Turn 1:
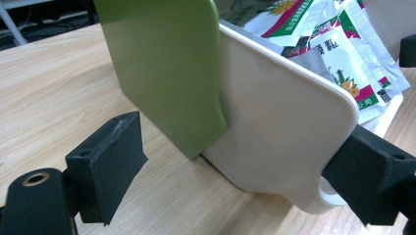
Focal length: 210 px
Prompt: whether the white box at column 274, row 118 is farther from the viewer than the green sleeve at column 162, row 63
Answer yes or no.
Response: no

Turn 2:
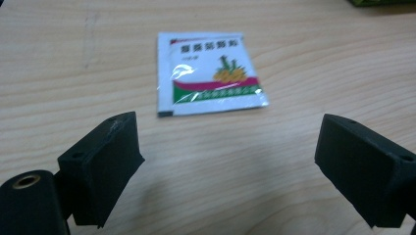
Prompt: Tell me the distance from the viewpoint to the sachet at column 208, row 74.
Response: I'd estimate 14.8 cm.

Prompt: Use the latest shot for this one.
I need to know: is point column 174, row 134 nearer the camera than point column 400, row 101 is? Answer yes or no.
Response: yes

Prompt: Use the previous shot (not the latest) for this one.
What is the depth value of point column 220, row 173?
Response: Roughly 17.1 cm.

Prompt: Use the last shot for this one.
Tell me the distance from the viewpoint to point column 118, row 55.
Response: About 16.5 cm.

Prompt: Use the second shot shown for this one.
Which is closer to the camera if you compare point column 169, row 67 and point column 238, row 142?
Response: The closer one is point column 238, row 142.

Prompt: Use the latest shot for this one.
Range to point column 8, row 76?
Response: 14.8 cm, roughly.

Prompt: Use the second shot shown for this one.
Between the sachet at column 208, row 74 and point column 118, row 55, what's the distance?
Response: My estimate is 7.4 cm.

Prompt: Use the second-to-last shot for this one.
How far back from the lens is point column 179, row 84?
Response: Somewhere near 12.6 cm.

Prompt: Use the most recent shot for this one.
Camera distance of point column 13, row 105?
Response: 13.5 cm, roughly.

